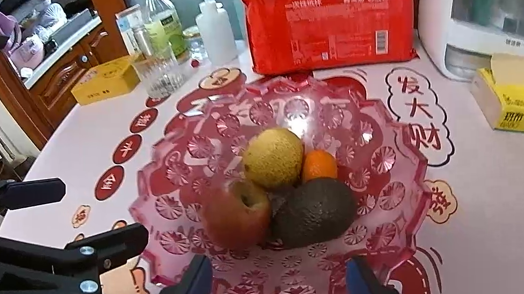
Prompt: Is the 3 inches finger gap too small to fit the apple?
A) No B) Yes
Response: A)

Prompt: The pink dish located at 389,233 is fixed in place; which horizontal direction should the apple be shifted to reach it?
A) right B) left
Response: A)

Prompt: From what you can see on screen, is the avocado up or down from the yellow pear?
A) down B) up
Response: A)

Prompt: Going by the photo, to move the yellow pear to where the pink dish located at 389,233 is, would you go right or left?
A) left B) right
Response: B)

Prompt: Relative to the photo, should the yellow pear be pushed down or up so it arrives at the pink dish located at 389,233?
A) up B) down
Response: B)

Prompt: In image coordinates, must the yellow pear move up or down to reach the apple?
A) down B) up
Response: A)

